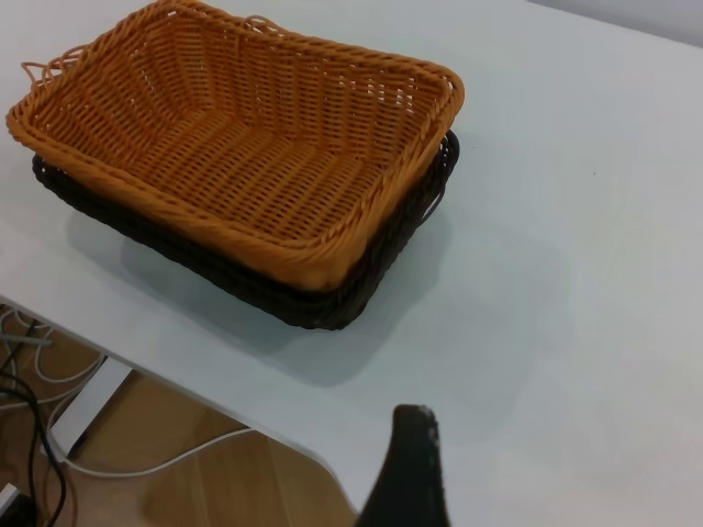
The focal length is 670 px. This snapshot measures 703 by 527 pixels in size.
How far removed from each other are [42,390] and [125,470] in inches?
11.42

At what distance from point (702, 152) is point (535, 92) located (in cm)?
16.5

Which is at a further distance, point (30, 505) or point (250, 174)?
point (30, 505)

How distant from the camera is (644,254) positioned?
0.566 meters

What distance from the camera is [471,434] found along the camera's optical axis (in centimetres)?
48.7

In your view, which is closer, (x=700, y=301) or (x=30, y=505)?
(x=700, y=301)

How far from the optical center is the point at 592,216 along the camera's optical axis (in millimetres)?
590

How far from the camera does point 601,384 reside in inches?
19.80

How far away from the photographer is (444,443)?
0.484 meters

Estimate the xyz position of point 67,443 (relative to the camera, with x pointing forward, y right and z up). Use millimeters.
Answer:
(1439, -593, -371)

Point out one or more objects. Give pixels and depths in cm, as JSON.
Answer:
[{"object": "black basket", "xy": [330, 298], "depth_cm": 44.8}, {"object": "brown basket", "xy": [243, 154], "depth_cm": 59.1}]

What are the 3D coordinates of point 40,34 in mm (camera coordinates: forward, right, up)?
(773, -350, 270)

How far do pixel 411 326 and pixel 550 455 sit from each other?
14.0cm

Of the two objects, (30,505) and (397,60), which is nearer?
(397,60)

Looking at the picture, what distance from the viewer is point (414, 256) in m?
0.576

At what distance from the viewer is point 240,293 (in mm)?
461

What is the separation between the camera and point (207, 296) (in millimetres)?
565

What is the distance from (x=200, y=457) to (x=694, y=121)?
1.142 meters
